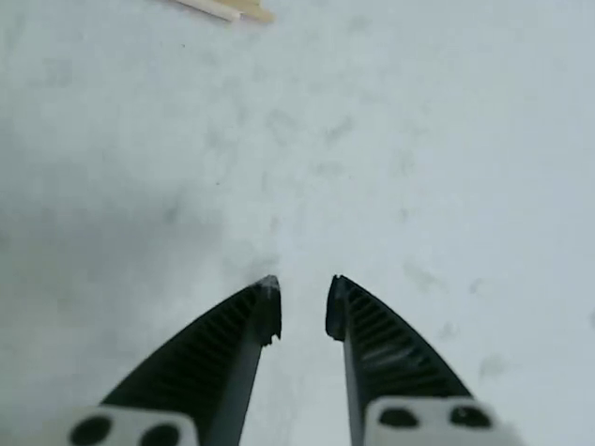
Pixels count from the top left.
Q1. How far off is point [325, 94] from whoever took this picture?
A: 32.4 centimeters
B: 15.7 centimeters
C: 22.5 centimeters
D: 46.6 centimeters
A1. C

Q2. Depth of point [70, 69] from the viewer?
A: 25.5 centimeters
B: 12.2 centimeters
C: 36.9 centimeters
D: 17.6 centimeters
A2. D

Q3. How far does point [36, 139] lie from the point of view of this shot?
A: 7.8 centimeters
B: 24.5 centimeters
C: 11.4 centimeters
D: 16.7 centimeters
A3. D

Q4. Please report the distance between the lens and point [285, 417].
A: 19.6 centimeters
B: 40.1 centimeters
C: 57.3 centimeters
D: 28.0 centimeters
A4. A

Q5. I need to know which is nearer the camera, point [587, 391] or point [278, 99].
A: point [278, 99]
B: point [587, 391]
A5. A

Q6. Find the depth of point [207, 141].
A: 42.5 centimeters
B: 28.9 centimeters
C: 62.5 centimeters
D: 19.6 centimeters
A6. D

